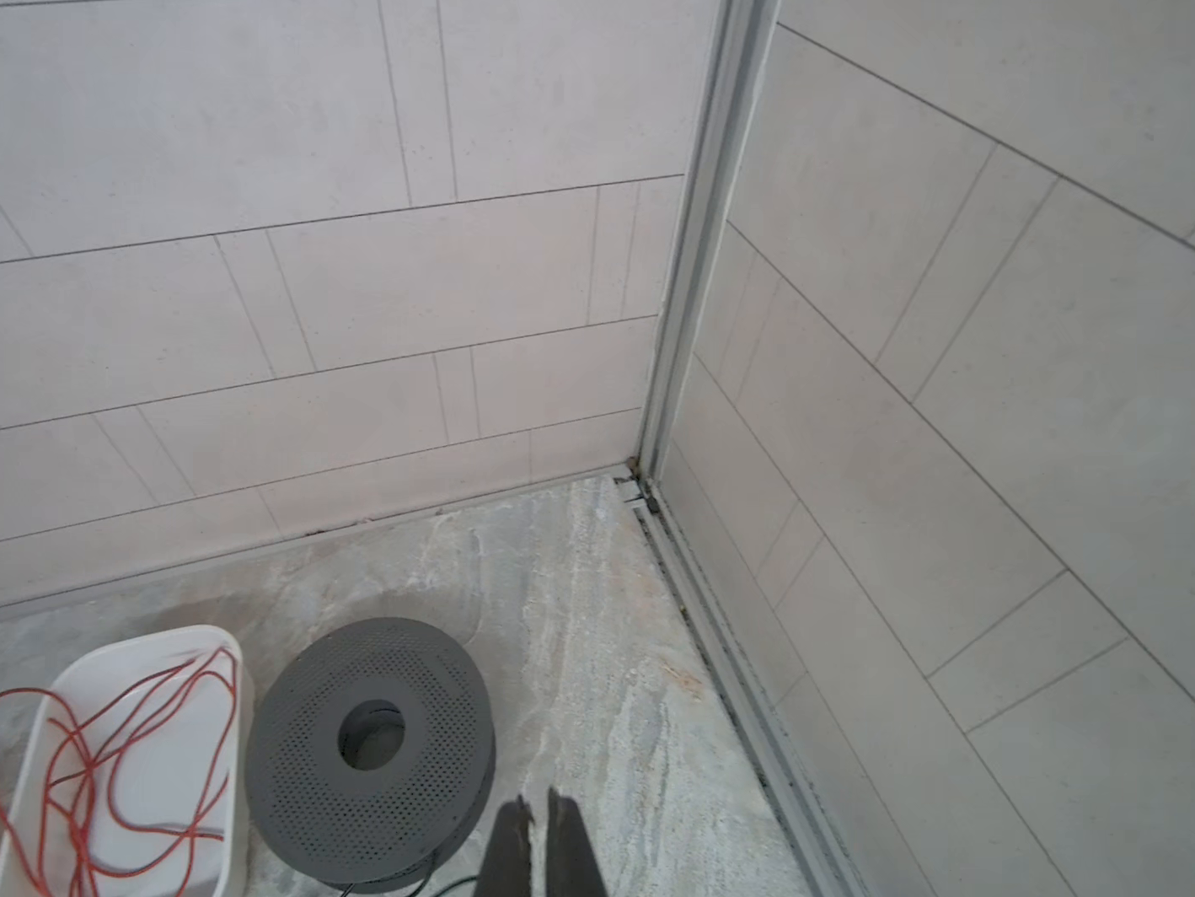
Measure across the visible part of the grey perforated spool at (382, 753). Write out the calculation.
Physical size: about 19.7 cm
Edges: (245, 769), (494, 741)
Apparent size = sqrt((494 - 245)^2 + (769 - 741)^2) = 251 px
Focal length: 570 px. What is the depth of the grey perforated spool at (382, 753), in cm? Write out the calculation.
Distance from the camera = focal length * physical size / apparent size = 570 * 19.7 / 251 = 44.7 cm
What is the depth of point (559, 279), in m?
0.54
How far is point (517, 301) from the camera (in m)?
0.55
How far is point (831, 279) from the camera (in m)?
0.41
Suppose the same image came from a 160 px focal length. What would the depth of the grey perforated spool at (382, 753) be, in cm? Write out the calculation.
Distance from the camera = focal length * physical size / apparent size = 160 * 19.7 / 251 = 12.6 cm
